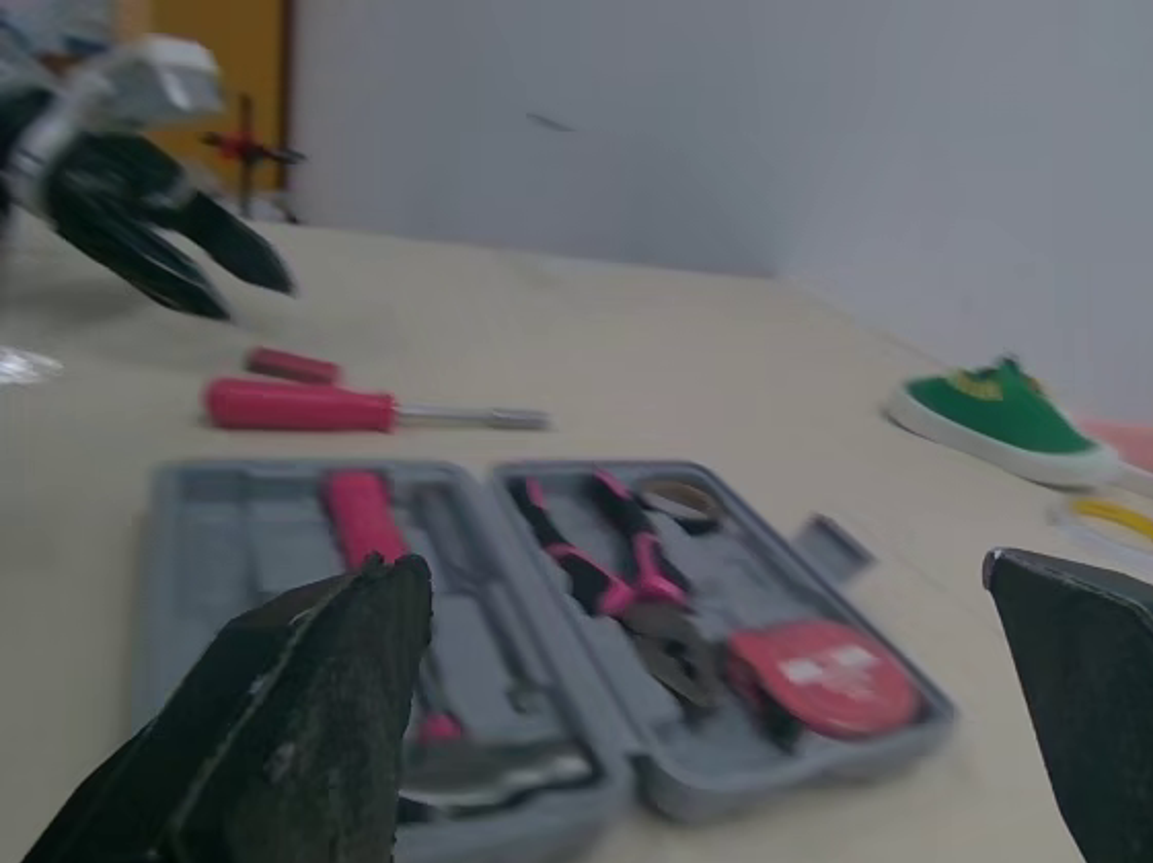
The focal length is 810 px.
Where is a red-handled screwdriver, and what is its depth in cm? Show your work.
Location: (239, 401)
Edges: (204, 402), (545, 413)
Size in the image = √((545 - 204)² + (413 - 402)²) = 341 px
Actual size ≈ 17.3 cm
Distance = focal length · actual size / size in the image = 810 · 17.3 / 341 = 41.1 cm
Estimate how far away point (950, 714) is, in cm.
27.6
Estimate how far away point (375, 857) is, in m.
0.08
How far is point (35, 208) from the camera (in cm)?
39.0
